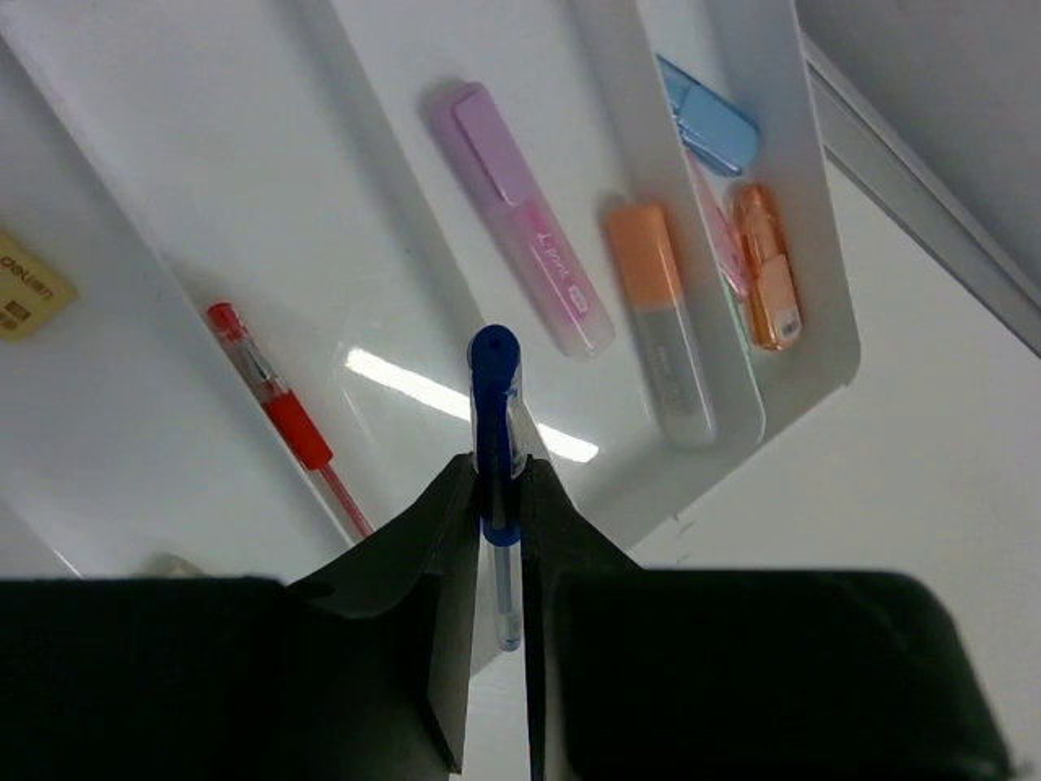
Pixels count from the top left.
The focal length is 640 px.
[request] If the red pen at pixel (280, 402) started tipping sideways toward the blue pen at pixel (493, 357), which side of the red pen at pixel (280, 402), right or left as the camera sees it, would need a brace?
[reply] right
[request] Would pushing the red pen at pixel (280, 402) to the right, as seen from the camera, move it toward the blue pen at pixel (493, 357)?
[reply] yes
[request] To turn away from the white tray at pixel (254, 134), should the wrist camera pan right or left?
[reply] right
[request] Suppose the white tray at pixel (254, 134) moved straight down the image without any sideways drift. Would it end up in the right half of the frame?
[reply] no
